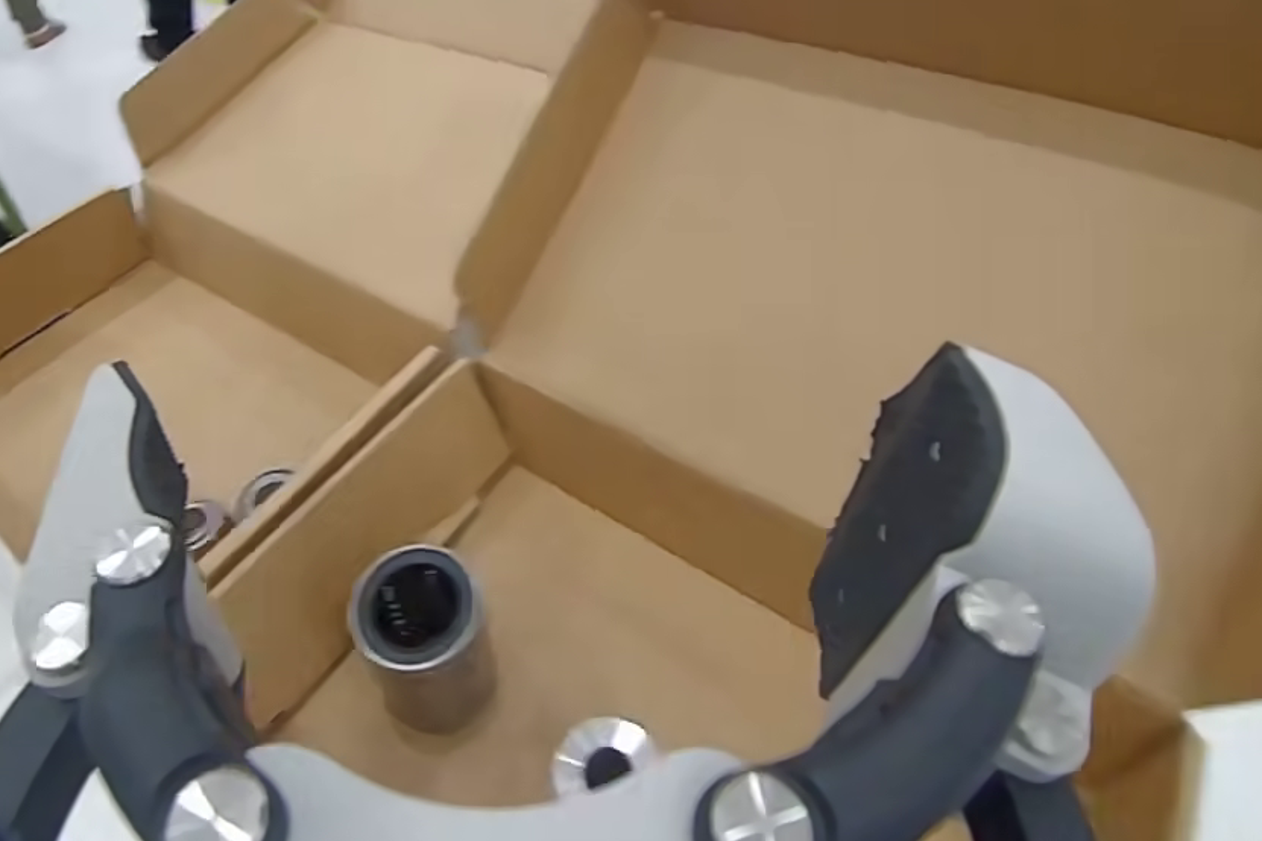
Query: Find the distance between the smaller metal bushing at [415, 606] and the camera. Roughly is fine.
Result: 290 mm
Query: Before the grasp: does the smaller metal bushing at [415, 606] fit within a 30 mm grip aperture? Yes or no?
Result: No
